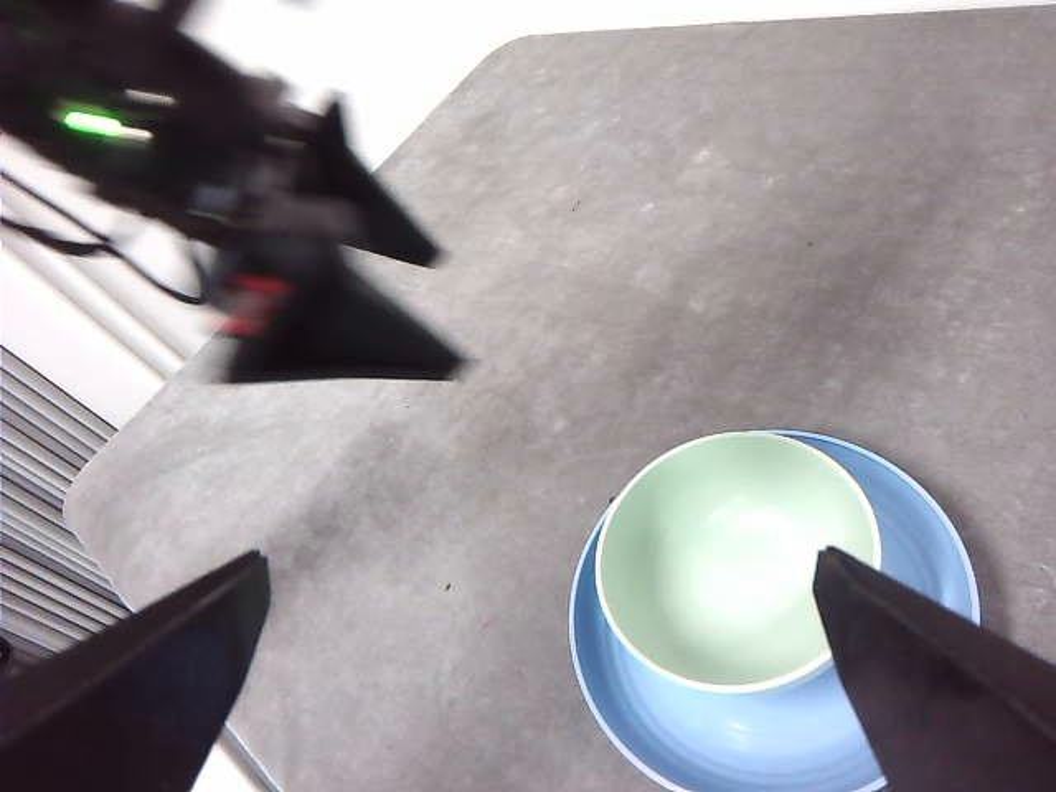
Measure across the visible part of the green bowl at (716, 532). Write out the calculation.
Real span: about 13.2 cm
Opposite edges: (671, 676), (795, 441)
Apparent span = sqrt((795 - 671)^2 + (676 - 441)^2) = 266 px
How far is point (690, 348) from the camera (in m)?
0.526
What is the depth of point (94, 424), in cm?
141.5
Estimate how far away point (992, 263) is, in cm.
46.7
